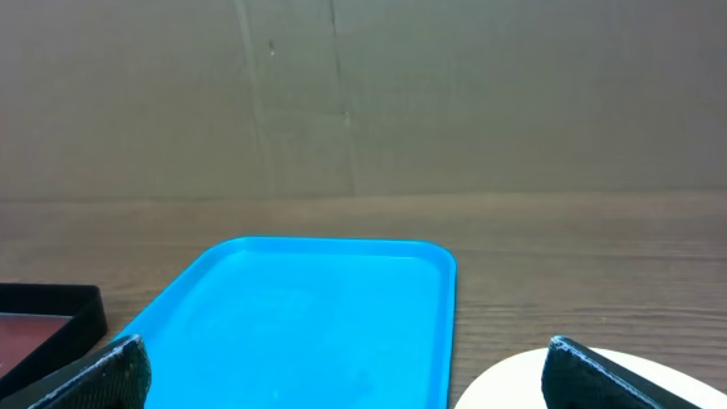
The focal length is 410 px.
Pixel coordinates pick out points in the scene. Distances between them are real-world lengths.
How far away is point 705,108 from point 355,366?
0.508m

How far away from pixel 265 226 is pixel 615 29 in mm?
501

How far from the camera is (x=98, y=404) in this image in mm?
75

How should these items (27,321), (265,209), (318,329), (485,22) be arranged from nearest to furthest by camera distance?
(318,329) → (27,321) → (485,22) → (265,209)

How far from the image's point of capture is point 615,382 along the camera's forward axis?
73 millimetres

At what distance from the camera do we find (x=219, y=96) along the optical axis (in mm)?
636

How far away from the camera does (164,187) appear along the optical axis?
0.731m

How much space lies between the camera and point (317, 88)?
0.597 m

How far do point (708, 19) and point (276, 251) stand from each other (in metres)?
0.552

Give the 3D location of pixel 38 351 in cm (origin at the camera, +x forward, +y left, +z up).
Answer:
(32.9, 27.2, -12.3)

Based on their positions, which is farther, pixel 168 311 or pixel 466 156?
pixel 466 156

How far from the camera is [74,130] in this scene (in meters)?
0.725

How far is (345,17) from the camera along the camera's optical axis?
550 mm

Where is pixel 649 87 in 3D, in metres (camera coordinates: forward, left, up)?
(0.507, -0.342, 0.140)

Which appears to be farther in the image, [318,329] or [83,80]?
[83,80]

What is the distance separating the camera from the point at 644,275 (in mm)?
395

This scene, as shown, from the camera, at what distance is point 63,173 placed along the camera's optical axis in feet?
2.541

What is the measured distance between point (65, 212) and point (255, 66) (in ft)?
1.522

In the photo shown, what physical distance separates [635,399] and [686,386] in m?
0.248

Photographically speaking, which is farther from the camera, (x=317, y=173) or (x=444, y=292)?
(x=317, y=173)

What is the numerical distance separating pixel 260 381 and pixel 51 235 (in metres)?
0.545

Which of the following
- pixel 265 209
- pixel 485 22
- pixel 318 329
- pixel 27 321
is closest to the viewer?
pixel 318 329

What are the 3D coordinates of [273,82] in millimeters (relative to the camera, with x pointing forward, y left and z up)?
(608, 135, 181)
